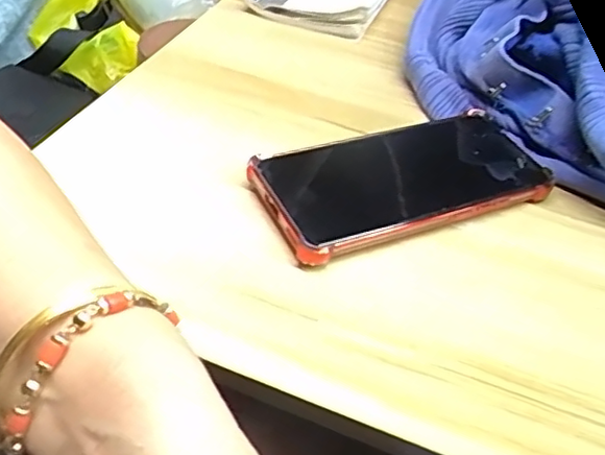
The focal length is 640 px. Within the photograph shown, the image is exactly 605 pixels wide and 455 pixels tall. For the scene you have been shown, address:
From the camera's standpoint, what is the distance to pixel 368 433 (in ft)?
0.87

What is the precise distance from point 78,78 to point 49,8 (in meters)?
0.11

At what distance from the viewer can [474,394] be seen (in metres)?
0.28

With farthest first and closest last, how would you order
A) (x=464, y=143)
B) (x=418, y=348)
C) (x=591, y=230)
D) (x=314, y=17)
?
(x=314, y=17)
(x=464, y=143)
(x=591, y=230)
(x=418, y=348)

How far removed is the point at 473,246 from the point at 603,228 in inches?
3.34

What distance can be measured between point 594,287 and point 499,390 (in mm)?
90

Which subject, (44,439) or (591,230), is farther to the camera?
(591,230)

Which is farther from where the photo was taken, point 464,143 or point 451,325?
point 464,143

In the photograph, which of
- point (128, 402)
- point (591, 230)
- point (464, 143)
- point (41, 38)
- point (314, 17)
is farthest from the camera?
point (41, 38)

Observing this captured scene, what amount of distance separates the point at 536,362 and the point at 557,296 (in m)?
0.05

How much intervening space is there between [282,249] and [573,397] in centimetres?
15.3

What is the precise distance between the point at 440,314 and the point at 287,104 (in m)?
0.19

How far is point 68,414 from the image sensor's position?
0.19 meters

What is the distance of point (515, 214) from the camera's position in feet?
1.21

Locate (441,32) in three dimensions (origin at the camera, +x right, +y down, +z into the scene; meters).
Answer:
(0.100, -0.140, 0.462)

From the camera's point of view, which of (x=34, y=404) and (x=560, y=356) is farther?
(x=560, y=356)

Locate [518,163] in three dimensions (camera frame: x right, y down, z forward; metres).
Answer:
(0.141, -0.042, 0.419)

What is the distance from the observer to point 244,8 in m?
0.52

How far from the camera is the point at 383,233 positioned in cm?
33.9

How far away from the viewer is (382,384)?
0.915 ft

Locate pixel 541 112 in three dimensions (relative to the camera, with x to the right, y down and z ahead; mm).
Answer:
(146, -70, 392)

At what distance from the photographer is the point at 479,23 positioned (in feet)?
1.46

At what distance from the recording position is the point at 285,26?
1.676 feet
